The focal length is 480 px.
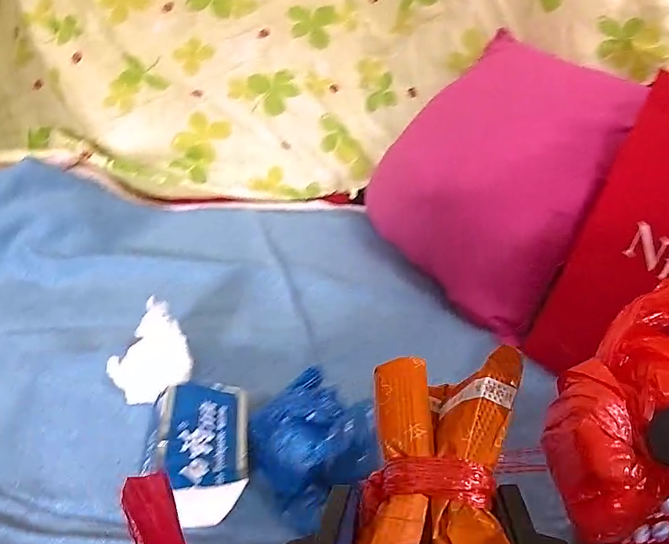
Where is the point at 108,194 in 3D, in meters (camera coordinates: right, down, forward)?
(-0.310, -0.117, 0.604)

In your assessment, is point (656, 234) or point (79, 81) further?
point (79, 81)

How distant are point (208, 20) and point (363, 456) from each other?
0.840 metres

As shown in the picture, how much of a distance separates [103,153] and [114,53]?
185 mm

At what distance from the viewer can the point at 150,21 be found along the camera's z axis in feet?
2.485

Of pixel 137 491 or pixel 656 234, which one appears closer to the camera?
pixel 137 491

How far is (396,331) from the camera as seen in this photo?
0.461 meters

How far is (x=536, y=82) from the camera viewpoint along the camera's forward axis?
52.4 centimetres

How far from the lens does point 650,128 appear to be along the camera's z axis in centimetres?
32.8

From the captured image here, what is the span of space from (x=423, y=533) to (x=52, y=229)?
559 mm

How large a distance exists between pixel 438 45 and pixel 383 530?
81.6 centimetres

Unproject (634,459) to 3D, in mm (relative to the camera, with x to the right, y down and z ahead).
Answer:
(91, 55, 118)

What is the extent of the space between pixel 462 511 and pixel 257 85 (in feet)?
2.822

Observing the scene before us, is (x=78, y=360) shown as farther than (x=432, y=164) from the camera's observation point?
No

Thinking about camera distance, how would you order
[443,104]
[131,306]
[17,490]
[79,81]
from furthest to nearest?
[79,81], [443,104], [131,306], [17,490]

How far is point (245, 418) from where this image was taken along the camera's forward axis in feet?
0.948

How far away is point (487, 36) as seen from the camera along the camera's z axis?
696 mm

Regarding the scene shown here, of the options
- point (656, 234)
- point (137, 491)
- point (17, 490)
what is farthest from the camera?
point (656, 234)

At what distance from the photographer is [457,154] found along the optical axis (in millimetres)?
542

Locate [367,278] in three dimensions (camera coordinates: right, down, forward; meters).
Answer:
(0.038, 0.008, 0.549)

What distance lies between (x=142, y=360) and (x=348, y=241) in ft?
1.204

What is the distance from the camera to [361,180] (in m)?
0.878

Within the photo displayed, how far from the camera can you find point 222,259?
539 mm
